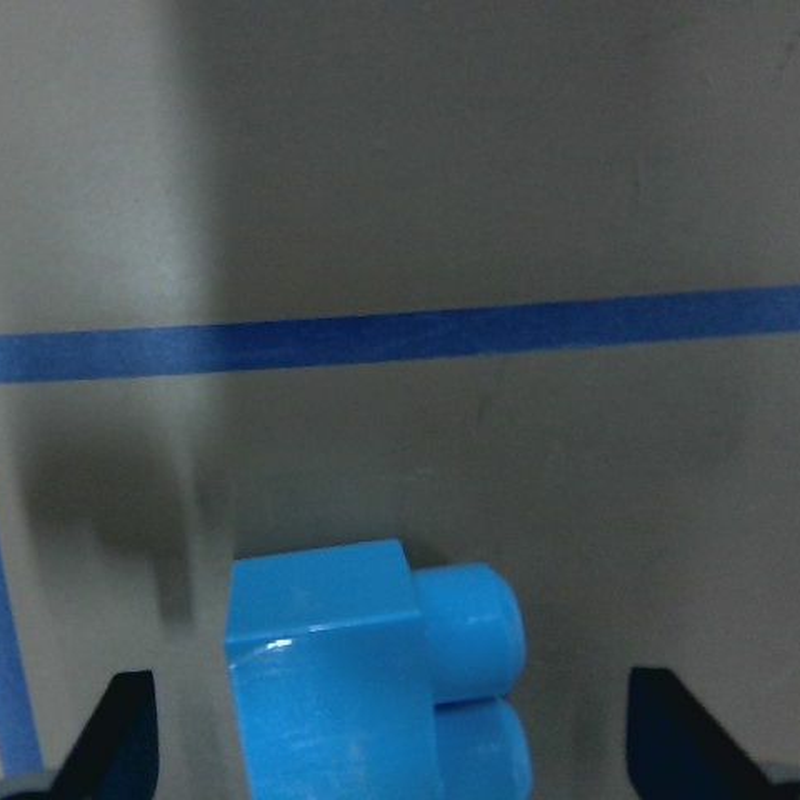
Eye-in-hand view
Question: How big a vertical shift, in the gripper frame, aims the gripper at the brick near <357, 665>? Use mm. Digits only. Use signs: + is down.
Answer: -15

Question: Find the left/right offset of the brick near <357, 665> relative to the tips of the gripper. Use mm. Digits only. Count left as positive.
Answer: 9

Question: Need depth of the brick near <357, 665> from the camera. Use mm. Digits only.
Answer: 133

